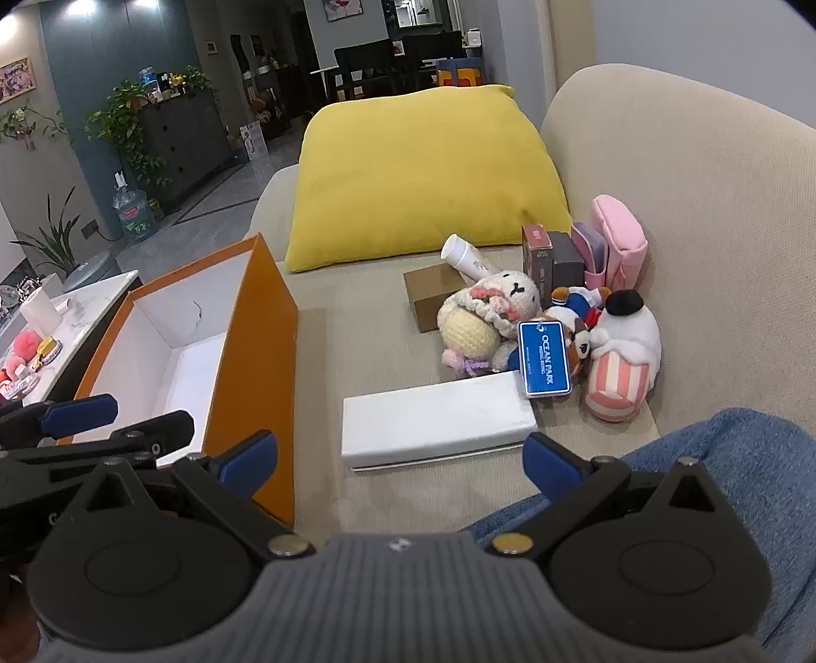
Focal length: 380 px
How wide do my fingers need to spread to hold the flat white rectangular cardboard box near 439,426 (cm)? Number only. 6.2
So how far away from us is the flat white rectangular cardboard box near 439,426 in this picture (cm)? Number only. 29.5
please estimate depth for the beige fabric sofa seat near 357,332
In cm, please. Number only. 43.5
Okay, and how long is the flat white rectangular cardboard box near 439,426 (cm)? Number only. 15.4
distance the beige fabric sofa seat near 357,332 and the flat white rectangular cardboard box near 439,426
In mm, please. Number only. 180
